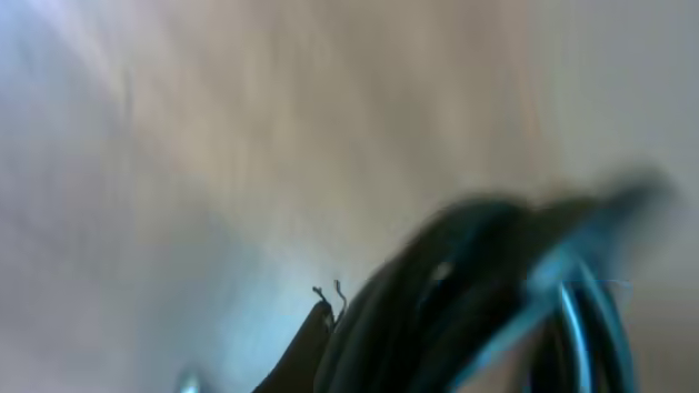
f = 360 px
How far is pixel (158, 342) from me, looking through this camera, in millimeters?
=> 236 mm
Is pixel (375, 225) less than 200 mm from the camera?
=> nope
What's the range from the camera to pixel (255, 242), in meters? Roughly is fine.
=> 0.27 m
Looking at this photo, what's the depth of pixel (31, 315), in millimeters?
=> 193 mm
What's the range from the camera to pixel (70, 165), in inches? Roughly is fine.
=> 8 in
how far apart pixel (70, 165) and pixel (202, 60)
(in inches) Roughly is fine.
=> 4 in
